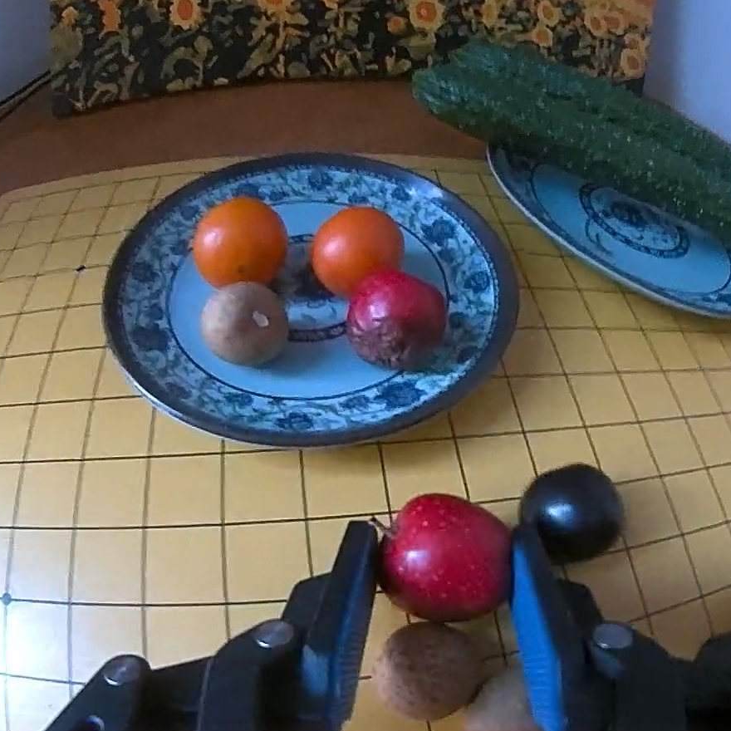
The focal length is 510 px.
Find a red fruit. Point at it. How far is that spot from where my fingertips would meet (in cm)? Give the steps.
Where the fingertips would meet: at (435, 539), depth ≈ 13.1 cm
Red fruit: at (446, 568), depth ≈ 10.5 cm
Ahead = object depth - fingertip depth = 10.5 - 13.1 = -2.6 cm
Right of the fingertips ≈ 0.2 cm
Down from the fingertips ≈ 0.0 cm
Straight-line distance = √(ahead² + right² + down²) = √((-2.6)² + 0.2² + 0.0²) = 2.6 cm
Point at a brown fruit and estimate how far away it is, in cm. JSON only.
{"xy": [427, 669], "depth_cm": 9.9}
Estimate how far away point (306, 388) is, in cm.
15.2
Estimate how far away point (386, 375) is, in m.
0.160
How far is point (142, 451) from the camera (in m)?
0.134
